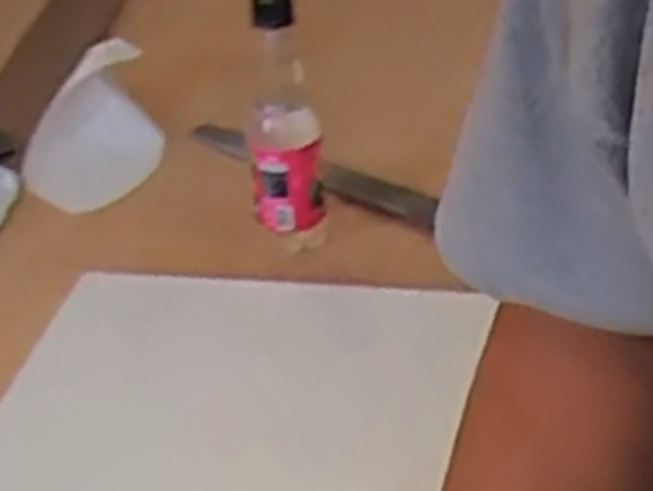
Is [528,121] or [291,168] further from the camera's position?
[291,168]

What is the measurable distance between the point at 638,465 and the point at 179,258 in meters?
0.617

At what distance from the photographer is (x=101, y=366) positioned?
0.773 metres

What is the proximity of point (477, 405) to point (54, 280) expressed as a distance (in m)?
0.558

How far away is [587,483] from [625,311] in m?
0.081

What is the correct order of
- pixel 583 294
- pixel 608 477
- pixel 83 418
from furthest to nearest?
pixel 83 418
pixel 608 477
pixel 583 294

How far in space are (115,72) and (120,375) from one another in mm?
393

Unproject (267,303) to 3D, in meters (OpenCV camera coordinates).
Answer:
(-0.041, 0.041, 0.809)

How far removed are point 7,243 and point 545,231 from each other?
2.095ft

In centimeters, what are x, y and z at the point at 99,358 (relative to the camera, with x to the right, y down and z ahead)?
(-15.3, 7.6, 77.4)

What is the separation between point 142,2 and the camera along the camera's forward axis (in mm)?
1280

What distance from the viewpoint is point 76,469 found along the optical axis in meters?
0.693

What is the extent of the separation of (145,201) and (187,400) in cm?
26.9

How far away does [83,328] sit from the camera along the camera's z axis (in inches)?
30.50

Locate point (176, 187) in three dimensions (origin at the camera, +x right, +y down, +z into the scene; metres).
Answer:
(-0.129, -0.050, 0.992)

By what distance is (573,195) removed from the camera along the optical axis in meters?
0.371

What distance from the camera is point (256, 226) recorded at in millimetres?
1038

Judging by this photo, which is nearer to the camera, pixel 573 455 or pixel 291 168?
pixel 573 455

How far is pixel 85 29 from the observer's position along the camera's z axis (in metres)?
1.404

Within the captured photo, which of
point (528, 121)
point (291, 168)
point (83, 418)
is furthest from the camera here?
point (291, 168)

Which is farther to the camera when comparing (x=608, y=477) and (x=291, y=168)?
(x=291, y=168)

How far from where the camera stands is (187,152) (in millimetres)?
1001

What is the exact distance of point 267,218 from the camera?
85.0cm
